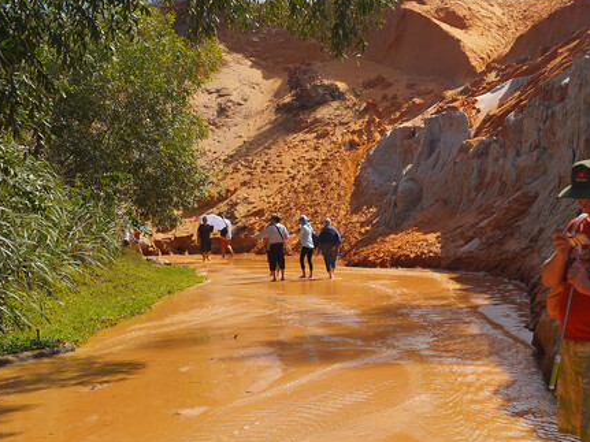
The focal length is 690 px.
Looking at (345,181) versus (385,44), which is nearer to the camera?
(345,181)

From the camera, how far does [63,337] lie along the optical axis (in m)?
8.63

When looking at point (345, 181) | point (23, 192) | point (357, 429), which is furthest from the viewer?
point (345, 181)

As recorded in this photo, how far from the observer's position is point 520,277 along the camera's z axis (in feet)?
49.3

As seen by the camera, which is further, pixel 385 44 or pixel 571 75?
pixel 385 44

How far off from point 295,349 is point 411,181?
18.1 metres

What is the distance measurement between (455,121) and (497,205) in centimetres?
692

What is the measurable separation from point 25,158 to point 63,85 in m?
2.08

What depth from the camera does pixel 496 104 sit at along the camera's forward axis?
26.5 meters

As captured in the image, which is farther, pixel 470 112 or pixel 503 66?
pixel 503 66

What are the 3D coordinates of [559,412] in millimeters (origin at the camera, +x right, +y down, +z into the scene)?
(1281, 929, 3219)

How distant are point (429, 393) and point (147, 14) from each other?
498cm

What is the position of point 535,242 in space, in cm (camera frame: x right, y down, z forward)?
(544, 49, 1518)

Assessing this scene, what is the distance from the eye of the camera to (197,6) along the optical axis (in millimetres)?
8281

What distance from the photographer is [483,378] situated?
6.47m

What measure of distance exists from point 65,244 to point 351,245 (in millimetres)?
14796

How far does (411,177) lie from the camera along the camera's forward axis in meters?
25.8

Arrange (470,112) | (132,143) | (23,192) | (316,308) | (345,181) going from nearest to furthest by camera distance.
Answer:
(23,192), (316,308), (132,143), (470,112), (345,181)

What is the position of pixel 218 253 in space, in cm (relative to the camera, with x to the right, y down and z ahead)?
(-323, 141, 2940)

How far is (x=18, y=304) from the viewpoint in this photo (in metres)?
9.35

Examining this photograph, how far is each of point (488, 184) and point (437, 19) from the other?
63.8 ft

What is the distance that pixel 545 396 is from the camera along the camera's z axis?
580cm

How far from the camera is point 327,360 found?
7.45 meters
